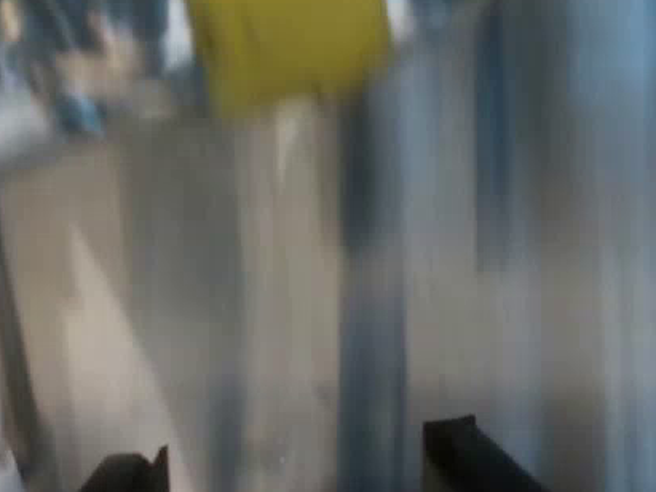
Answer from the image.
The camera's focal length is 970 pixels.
- Measure the surface at column 347, row 138 to the surface at column 549, row 353, straight line. I need it in inches. No need to be exact. Digits only.
= 2
- Camera distance of the surface at column 61, row 347 in inches? No need to be exact. Digits only.
= 7
- what depth is the surface at column 149, row 248 at
I need it in inches. No need to be exact. Digits only.
= 7
- What distance separates the surface at column 495, row 403 from the camera in inches? No need to be exact. Digits only.
= 7
- depth from camera for the surface at column 347, row 138
I need it in inches. No need to be exact. Digits only.
= 6
- What is the depth value of the surface at column 166, row 310 in inches? No need to be exact. Digits only.
= 7
- How far into the scene is the surface at column 549, row 353, counting from the camera in inches? No need to be exact. Digits only.
= 6
